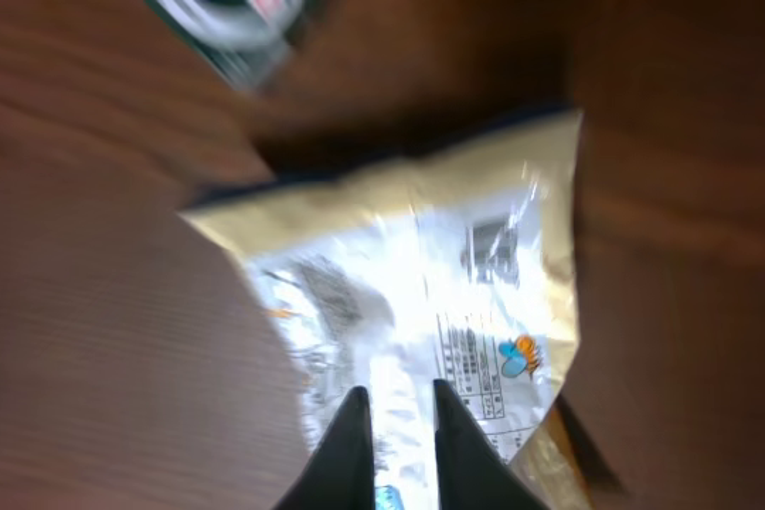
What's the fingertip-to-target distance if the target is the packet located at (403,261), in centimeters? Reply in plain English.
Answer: Distance is 9.8 cm.
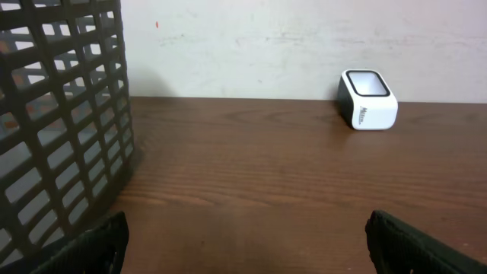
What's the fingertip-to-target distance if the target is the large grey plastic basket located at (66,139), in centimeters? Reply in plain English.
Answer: Distance is 18.7 cm.
